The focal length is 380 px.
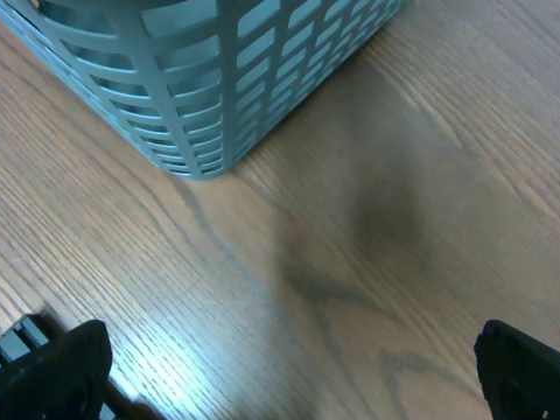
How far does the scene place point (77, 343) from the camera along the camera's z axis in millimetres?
85

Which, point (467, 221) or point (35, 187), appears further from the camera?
point (467, 221)

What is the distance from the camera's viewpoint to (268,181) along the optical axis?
35.8cm

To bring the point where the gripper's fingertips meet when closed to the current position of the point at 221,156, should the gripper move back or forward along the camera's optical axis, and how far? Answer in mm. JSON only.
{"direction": "forward", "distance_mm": 187}

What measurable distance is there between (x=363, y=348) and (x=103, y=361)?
26.8 cm

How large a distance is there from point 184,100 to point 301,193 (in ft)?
0.632

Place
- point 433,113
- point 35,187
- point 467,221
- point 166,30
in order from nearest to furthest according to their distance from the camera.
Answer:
point 166,30
point 35,187
point 467,221
point 433,113

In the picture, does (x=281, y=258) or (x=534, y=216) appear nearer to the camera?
(x=281, y=258)

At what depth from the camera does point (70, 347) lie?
83mm

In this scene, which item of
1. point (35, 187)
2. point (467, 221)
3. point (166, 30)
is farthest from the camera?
point (467, 221)

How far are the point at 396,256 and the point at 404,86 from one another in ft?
0.600

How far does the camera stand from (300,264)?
0.339 metres

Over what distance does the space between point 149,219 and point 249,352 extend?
0.471ft

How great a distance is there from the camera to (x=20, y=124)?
35.1cm

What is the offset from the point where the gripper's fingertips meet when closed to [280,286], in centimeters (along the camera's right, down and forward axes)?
(-0.1, 3.3, 23.7)

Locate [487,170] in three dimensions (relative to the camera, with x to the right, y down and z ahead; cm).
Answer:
(21.3, -4.0, 38.0)

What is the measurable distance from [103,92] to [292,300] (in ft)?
0.724

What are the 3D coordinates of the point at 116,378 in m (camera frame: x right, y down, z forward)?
(-0.129, 0.133, 0.301)

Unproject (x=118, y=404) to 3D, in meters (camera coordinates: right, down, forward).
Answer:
(-0.126, 0.151, 0.296)

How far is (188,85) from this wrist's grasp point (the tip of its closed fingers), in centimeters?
12.3

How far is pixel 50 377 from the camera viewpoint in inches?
3.02

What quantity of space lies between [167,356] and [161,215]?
0.119 m

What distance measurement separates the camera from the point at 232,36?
153 millimetres

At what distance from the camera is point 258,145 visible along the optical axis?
36.7cm

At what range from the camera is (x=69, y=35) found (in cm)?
13.7

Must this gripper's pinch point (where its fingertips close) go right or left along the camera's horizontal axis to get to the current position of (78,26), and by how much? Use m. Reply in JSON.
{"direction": "left", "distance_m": 0.072}

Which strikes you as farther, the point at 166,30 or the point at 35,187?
the point at 35,187
